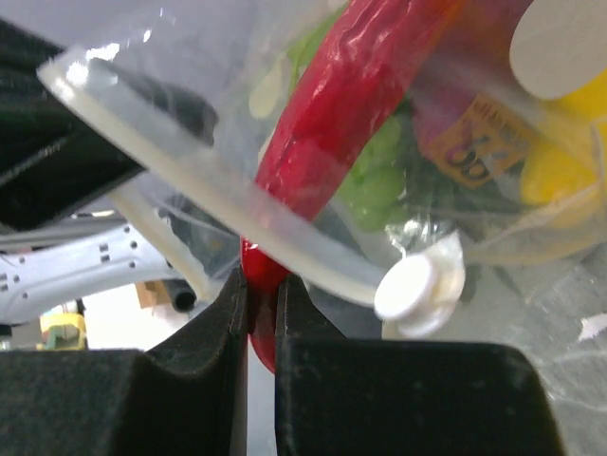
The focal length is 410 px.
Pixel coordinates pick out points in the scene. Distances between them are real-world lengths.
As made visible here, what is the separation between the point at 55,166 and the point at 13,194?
19 millimetres

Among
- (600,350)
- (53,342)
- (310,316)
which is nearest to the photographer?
(310,316)

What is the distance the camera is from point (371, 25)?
0.098m

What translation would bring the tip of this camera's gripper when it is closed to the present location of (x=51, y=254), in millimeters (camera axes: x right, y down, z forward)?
(-226, 7, 227)

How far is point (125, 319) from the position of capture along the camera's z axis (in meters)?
2.811

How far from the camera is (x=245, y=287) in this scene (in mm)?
119

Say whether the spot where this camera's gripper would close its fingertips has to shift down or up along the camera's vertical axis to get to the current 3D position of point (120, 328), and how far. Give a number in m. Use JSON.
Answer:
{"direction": "down", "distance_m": 0.669}

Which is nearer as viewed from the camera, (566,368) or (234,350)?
(234,350)

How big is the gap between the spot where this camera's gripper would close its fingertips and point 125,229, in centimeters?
27.8

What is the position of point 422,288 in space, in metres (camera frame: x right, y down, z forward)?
(0.023, 0.012, 0.082)

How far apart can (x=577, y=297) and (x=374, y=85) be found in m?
0.203

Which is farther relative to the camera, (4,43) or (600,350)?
(600,350)

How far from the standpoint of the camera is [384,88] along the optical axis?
10.3 cm

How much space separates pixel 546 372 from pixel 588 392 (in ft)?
0.075

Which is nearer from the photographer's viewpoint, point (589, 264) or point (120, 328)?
point (589, 264)

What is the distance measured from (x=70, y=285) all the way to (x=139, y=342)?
8.526ft

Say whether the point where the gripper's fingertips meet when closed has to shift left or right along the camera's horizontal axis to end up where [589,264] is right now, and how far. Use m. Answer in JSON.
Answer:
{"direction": "right", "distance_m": 0.166}

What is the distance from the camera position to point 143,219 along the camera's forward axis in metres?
0.172

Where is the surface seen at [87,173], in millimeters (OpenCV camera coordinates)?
(-71, -18, 132)

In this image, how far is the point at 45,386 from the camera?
0.101 feet

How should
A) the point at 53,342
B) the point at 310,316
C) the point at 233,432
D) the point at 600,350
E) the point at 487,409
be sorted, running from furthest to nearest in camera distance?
the point at 53,342
the point at 600,350
the point at 310,316
the point at 233,432
the point at 487,409

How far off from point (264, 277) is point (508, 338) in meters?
0.215

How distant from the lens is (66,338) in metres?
2.753

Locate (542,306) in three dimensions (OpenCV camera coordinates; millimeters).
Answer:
(143, 47, 250)

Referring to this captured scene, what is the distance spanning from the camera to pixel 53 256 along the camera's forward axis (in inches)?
14.76

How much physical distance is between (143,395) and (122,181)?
0.117m

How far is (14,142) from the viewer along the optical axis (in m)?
0.116
